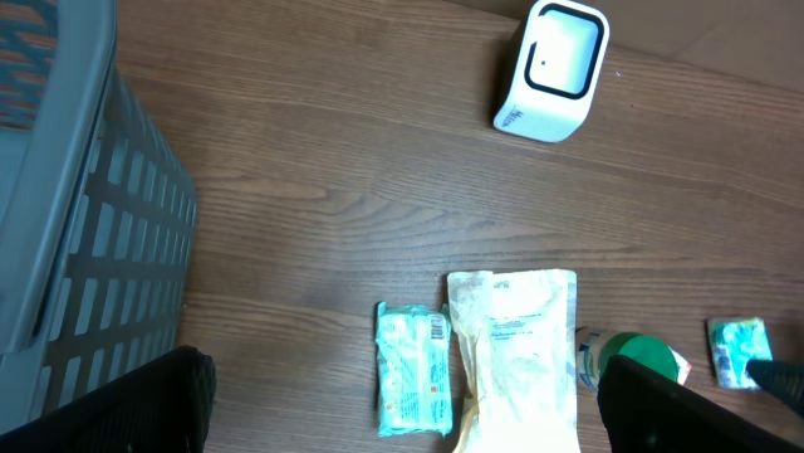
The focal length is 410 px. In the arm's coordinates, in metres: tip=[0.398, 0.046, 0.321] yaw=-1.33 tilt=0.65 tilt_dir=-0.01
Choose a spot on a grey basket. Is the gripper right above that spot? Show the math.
Grey basket: at (98, 190)
Going straight down, the gripper lands at: (341, 313)
Error right in the image ≈ -0.122 m
Error up in the image ≈ 0.063 m
Image right, in the arm's axes = (cos(yaw), sin(yaw)) = (cos(-1.33), sin(-1.33)) = (0.238, -0.971)
Image up, in the arm's axes = (-sin(yaw), cos(yaw)) = (0.971, 0.238)
Move = error right × image right + error up × image up = -0.122 × (0.238, -0.971) + 0.063 × (0.971, 0.238) = (0.032, 0.133) m
Goal = tip + move = (0.398, 0.046) + (0.032, 0.133) = (0.430, 0.179) m
Distance to move = √(0.032² + 0.133²) = 0.137 m
Lined up (within 0.02 m)? 0.137 ≥ 0.02, so no
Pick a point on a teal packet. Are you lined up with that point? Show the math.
Teal packet: at (415, 329)
Going straight down, the gripper lands at: (341, 313)
Error right in the image ≈ 0.071 m
Error up in the image ≈ -0.013 m
Image right, in the arm's axes = (cos(yaw), sin(yaw)) = (cos(-1.33), sin(-1.33)) = (0.238, -0.971)
Image up, in the arm's axes = (-sin(yaw), cos(yaw)) = (0.971, 0.238)
Move = error right × image right + error up × image up = 0.071 × (0.238, -0.971) + (-0.013) × (0.971, 0.238) = (0.004, -0.072) m
Goal = tip + move = (0.398, 0.046) + (0.004, -0.072) = (0.402, -0.026) m
Distance to move = √(0.004² + (-0.072)²) = 0.072 m
Lined up (within 0.02 m)? 0.072 ≥ 0.02, so no
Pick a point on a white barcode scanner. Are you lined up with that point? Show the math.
White barcode scanner: at (559, 42)
Going straight down, the gripper lands at: (341, 313)
Error right in the image ≈ 0.206 m
Error up in the image ≈ 0.275 m
Image right, in the arm's axes = (cos(yaw), sin(yaw)) = (cos(-1.33), sin(-1.33)) = (0.238, -0.971)
Image up, in the arm's axes = (-sin(yaw), cos(yaw)) = (0.971, 0.238)
Move = error right × image right + error up × image up = 0.206 × (0.238, -0.971) + 0.275 × (0.971, 0.238) = (0.316, -0.135) m
Goal = tip + move = (0.398, 0.046) + (0.316, -0.135) = (0.714, -0.089) m
Distance to move = √(0.316² + (-0.135)²) = 0.344 m
Lined up (within 0.02 m)? 0.344 ≥ 0.02, so no
